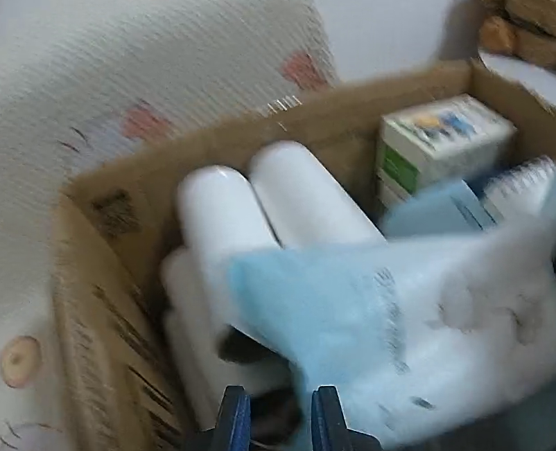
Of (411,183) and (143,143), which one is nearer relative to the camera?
(411,183)

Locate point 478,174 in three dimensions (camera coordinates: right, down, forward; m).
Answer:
(0.136, -0.039, 0.269)

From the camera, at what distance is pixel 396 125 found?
26.3cm

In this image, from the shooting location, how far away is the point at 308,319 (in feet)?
0.442

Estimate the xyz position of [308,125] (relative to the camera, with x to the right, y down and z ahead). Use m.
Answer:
(0.018, -0.062, 0.260)

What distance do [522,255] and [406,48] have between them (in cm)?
61.3

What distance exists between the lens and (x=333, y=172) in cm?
28.5

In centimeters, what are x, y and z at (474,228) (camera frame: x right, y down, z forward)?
(10.9, -0.1, 22.1)

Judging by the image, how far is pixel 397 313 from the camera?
13.9 cm

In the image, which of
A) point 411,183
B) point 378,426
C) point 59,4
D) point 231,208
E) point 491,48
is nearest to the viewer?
point 378,426

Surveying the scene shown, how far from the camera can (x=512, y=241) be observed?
0.154m

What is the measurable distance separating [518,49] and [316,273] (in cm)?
69.1

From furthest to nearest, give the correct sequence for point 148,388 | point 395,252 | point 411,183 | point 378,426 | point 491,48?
point 491,48, point 411,183, point 148,388, point 395,252, point 378,426

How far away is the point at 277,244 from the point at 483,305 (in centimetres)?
10.3

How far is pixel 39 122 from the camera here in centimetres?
32.1

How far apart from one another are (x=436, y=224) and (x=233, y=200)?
11.2 centimetres

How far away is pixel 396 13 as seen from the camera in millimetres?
611

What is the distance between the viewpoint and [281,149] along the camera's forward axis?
0.815ft

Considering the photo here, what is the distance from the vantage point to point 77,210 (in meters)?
0.218

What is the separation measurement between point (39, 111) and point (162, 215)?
180 millimetres

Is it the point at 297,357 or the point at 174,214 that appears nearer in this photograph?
the point at 297,357

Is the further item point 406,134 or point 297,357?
point 406,134

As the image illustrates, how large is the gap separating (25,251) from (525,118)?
442mm
